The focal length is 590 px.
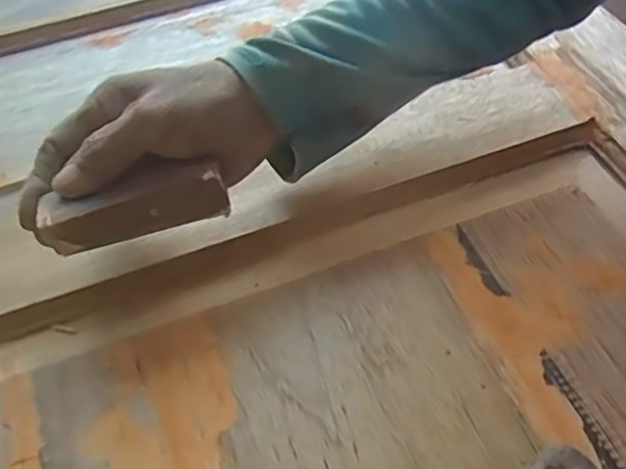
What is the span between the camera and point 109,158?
0.32 metres

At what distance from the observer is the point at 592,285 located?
34.6 cm

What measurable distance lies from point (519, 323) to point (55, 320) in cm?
28.1

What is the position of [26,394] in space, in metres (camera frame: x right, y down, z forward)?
(-0.161, 0.090, 0.345)

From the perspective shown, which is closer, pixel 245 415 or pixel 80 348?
pixel 245 415

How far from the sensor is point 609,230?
36.9 centimetres

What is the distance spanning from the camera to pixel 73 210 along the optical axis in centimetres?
32.4

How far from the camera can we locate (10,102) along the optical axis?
0.51 meters

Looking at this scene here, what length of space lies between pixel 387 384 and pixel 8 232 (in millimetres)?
273

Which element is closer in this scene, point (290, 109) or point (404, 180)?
point (290, 109)

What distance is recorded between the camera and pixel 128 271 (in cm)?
38.6

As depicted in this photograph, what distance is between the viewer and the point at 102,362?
13.90 inches

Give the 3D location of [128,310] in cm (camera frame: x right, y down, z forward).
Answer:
(-11.3, 4.7, 37.3)

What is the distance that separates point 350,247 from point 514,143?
146 mm

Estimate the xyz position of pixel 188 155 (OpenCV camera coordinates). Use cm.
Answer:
(-6.7, -4.3, 32.9)

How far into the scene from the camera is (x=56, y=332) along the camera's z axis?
37.5cm

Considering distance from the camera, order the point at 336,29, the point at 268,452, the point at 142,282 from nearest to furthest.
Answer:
the point at 268,452, the point at 336,29, the point at 142,282

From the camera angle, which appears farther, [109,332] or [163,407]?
[109,332]

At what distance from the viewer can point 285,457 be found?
0.30m

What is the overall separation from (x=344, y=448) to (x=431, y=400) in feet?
0.17

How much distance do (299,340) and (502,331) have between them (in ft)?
0.39

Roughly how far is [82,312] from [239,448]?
139mm

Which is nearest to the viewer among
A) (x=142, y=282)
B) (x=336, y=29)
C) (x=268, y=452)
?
(x=268, y=452)
